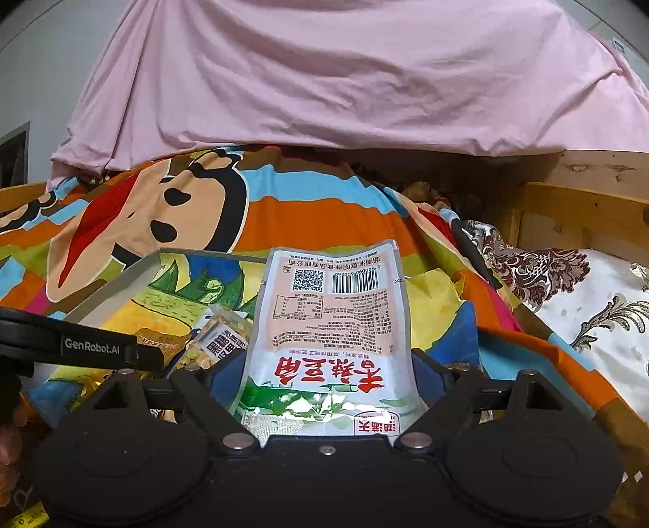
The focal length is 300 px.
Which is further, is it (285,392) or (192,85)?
(192,85)

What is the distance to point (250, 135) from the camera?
0.510 meters

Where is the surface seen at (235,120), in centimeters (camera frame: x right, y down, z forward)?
(-18.4, -32.0, 52.7)

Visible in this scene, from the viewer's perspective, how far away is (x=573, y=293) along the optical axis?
22.8cm

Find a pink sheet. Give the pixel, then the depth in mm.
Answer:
[345, 73], 454 mm

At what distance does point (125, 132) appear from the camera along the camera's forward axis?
598 millimetres

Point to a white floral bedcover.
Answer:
[600, 309]

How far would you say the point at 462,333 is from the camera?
211 millimetres

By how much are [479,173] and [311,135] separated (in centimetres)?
38.9

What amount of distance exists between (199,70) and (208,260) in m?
0.577

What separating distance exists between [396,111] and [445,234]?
0.245 meters

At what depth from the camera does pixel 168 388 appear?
3.00 inches

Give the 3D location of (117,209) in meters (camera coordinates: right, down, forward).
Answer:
(-0.319, -0.107, 0.371)

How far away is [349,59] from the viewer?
43.6cm

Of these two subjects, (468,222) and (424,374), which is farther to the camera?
(468,222)

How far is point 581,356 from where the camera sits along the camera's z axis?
0.544 ft

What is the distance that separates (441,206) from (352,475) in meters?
0.507

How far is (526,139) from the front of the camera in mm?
382

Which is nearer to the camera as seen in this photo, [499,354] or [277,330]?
[277,330]

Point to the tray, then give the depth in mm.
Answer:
(122, 280), 285 mm
